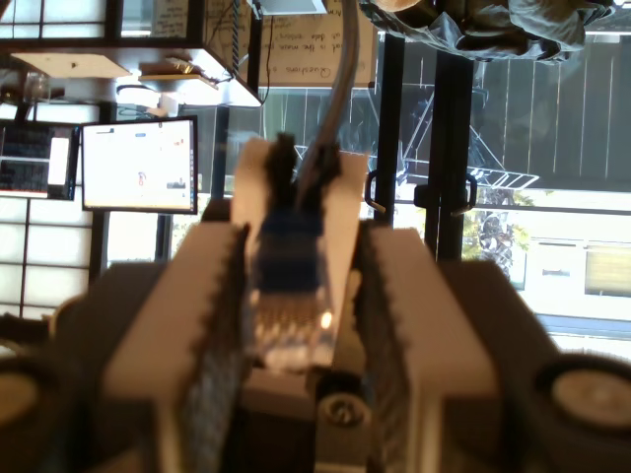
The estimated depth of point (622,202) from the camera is 302 cm.
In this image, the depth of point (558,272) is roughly 318 cm.
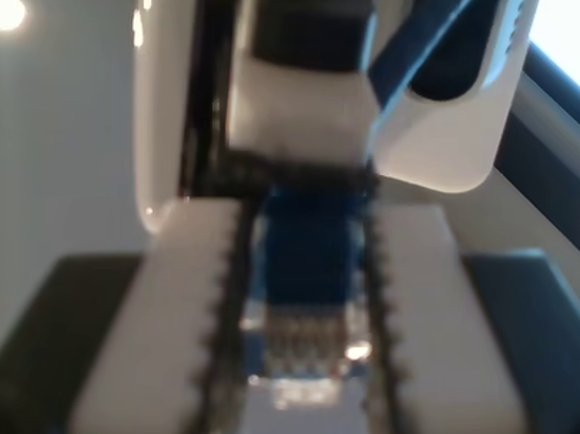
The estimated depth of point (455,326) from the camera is 9 cm.
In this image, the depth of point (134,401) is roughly 8 cm.
